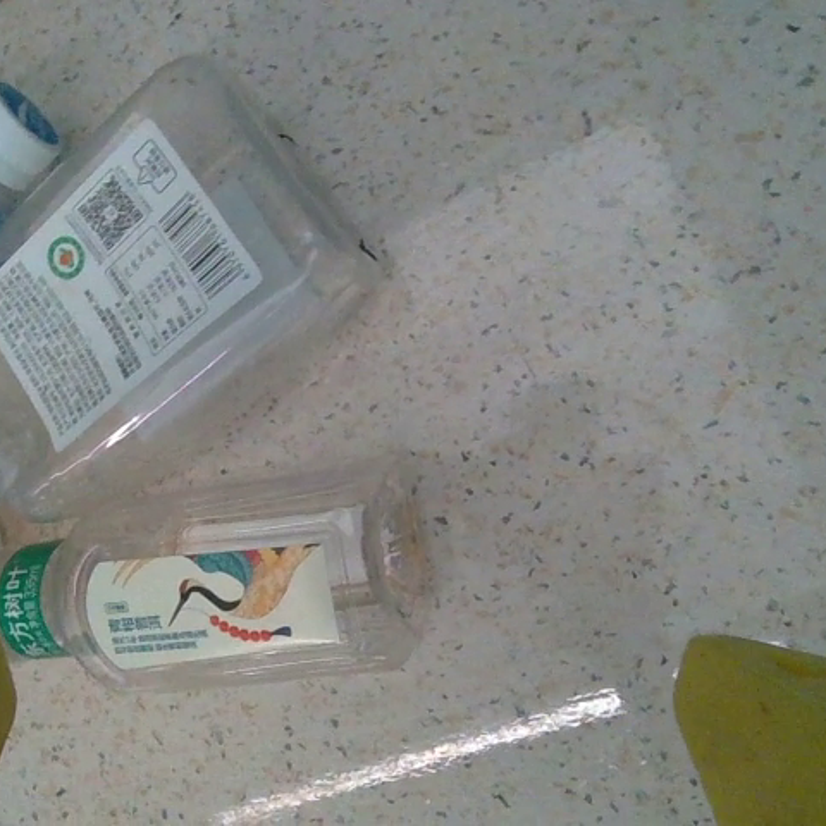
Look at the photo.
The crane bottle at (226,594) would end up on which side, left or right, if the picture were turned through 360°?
Left

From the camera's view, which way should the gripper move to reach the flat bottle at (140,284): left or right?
Left

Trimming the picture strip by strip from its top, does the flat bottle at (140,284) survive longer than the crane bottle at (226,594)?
No

